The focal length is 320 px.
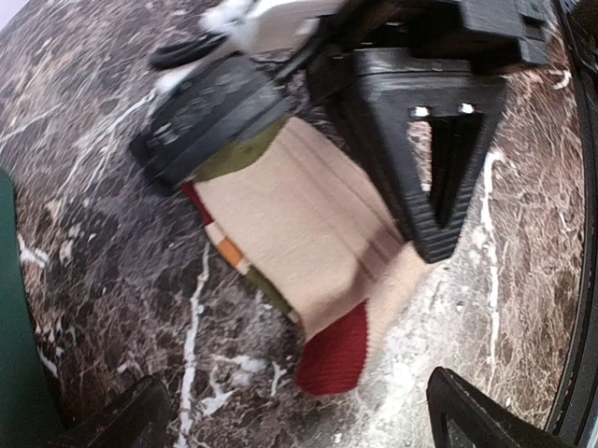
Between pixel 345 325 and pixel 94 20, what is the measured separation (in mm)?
361

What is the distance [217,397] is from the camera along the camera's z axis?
0.483 ft

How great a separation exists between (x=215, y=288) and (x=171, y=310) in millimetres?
28

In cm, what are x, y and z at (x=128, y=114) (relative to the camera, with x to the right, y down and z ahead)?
(-11.6, -8.0, 20.0)

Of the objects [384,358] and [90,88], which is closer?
[384,358]

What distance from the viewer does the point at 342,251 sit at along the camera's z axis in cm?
15.4

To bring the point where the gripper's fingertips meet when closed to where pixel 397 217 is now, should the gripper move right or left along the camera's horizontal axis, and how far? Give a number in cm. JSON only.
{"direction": "right", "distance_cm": 4.1}

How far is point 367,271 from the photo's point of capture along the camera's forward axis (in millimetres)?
149

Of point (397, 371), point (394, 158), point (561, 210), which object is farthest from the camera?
point (561, 210)

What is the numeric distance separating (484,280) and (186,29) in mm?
290

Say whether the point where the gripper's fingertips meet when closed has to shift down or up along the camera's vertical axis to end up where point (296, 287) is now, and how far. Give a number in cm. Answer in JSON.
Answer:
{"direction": "up", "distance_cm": 2.5}

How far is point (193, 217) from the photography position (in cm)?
17.6

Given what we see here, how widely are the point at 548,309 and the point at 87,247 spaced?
29.6 cm

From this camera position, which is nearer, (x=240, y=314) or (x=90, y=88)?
(x=240, y=314)

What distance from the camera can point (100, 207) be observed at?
17.9 centimetres

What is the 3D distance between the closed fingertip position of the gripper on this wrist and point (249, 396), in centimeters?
6.9

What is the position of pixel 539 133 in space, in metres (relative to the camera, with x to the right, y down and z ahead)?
(0.199, -0.074, 0.195)

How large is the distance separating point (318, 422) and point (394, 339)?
5.9cm

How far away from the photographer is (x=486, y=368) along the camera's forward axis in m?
0.148

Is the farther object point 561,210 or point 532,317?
point 561,210

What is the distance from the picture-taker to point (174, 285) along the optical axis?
0.165 m

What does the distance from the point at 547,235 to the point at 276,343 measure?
191mm

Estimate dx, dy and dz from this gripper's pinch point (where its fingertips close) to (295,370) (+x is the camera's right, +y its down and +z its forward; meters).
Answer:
(0.000, 0.020, 0.059)

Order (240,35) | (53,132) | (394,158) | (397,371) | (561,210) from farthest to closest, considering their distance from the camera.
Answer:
(53,132), (561,210), (397,371), (394,158), (240,35)

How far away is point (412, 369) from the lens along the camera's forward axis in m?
0.150

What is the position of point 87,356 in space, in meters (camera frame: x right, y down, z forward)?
(-0.120, 0.077, 0.152)

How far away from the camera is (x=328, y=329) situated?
5.00 inches
